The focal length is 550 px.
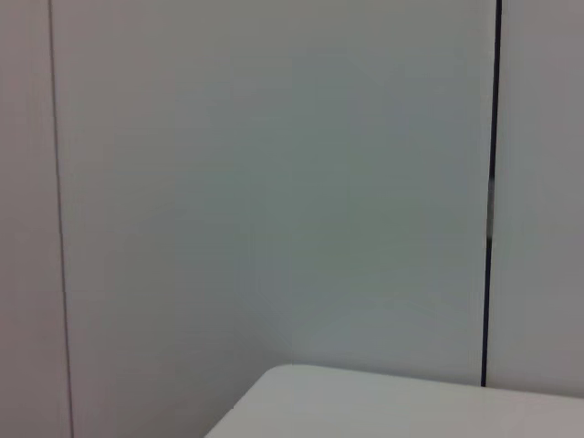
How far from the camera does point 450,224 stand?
0.44 metres

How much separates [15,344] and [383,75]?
47.7 cm

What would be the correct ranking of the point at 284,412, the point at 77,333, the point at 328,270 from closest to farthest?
the point at 284,412 < the point at 328,270 < the point at 77,333

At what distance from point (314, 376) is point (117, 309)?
21.6 cm

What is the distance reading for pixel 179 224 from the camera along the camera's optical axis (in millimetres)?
522

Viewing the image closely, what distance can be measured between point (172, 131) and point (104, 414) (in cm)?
30.6

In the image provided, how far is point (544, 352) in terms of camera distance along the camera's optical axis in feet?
1.43

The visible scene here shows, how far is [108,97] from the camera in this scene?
52.5 cm

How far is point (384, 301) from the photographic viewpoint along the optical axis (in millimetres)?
469

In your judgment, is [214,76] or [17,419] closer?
[214,76]

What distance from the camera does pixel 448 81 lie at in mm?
423

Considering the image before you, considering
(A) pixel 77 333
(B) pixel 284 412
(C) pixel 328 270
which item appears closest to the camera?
(B) pixel 284 412

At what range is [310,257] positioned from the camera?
0.48 meters

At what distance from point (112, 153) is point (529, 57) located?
1.208 ft

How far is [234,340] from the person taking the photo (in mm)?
522

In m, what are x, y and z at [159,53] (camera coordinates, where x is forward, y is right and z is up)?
(0.500, -0.113, 0.150)

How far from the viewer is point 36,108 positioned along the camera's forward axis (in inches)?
21.81

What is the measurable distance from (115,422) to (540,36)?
52.6 centimetres

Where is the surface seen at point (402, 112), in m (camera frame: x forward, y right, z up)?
(0.438, 0.092, 0.086)

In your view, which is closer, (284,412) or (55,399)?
(284,412)

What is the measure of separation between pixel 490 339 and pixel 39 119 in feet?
1.52

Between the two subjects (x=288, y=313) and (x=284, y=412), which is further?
(x=288, y=313)

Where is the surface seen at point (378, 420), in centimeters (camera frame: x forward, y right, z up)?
(39.5, 6.5, -14.1)
